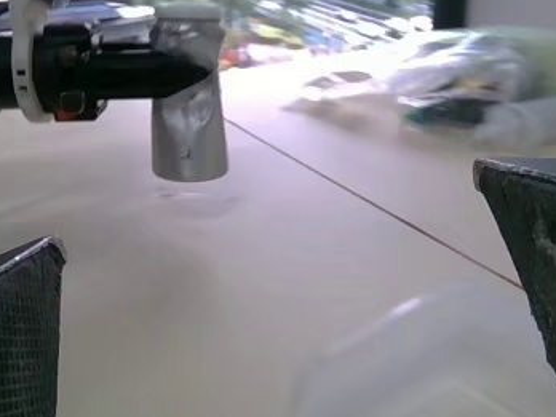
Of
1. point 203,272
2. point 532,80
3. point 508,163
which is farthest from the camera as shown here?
point 532,80

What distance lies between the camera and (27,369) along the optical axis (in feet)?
0.258

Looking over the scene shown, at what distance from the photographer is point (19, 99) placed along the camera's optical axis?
14.00 inches

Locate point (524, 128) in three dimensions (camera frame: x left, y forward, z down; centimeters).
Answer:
(-19.8, 53.0, -6.5)

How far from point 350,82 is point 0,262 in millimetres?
592

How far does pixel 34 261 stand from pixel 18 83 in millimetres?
295

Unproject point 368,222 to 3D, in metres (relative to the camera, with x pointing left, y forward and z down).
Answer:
(-0.059, 0.425, 0.009)

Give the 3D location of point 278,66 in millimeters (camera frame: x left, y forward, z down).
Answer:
(0, 770, -174)

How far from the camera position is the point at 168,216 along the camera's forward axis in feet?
1.296

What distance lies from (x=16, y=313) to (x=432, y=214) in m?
0.389

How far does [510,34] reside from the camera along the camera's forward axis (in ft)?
1.953

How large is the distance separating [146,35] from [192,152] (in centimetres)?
7.8

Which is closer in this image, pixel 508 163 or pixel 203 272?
pixel 508 163

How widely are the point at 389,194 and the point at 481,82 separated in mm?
173

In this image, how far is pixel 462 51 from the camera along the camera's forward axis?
1.939 ft

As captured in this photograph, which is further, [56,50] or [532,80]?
[532,80]

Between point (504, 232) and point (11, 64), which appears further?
point (11, 64)

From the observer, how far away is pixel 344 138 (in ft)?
1.860

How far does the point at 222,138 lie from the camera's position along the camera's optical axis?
410 mm

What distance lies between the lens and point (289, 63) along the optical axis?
0.788 m

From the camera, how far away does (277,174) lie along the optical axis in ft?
1.584

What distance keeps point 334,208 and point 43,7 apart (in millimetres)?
228

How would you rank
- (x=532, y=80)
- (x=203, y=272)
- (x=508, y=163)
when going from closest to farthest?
(x=508, y=163)
(x=203, y=272)
(x=532, y=80)
